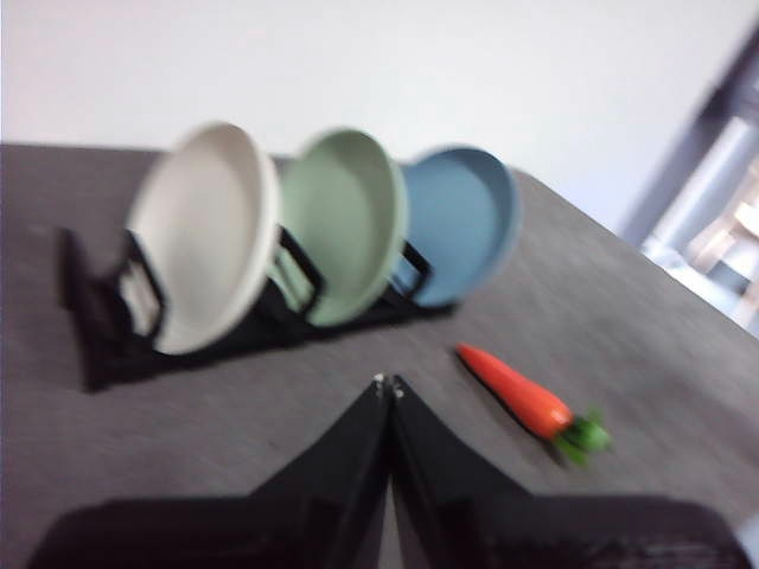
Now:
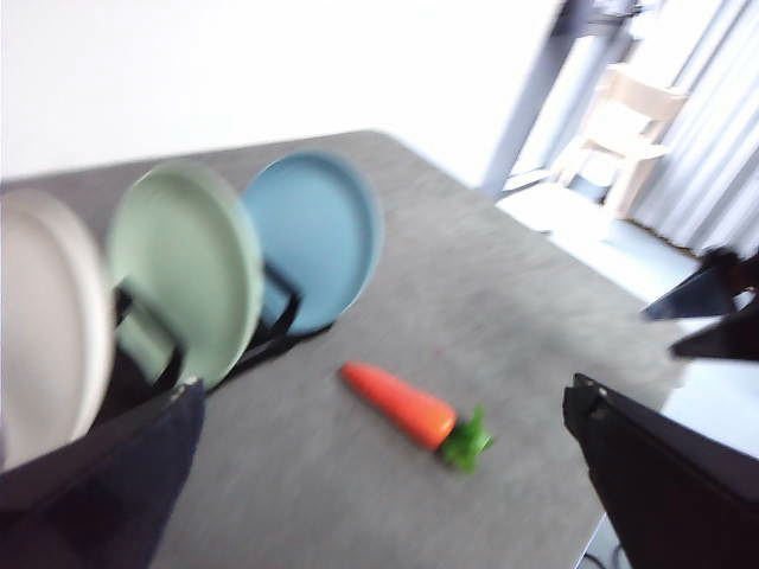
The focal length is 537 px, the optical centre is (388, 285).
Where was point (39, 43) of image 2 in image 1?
[248, 36]
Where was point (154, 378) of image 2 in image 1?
[295, 307]
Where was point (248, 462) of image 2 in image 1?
hidden
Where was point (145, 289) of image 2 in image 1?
[295, 238]
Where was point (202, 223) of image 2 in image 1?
[359, 180]
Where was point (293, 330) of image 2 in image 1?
[419, 301]
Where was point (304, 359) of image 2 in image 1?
[423, 333]
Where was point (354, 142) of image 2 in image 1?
hidden
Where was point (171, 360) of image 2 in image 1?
[311, 296]
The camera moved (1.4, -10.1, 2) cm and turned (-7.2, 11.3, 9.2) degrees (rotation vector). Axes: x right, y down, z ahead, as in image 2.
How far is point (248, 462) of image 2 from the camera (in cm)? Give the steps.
In image 1: hidden, so can't triangulate
Depth ≈ 47.7 cm
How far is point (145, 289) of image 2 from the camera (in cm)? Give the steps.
In image 1: (295, 238)
Lens distortion: small
Without the rotation = (295, 238) rotated by (7.2, -11.3, -9.2) degrees = (165, 190)
Shift in y = 190 − 289 = -99 px
Pixels from centre = 190 − 285 = -95 px
Depth = (focal length × move down − pixels from centre × move ahead) / shift = (537 × (-10.1) − (-95) × 2) / (-99) = (-5423.7 − (-190)) / (-99) = -5233.7 / (-99) = 52.9 cm
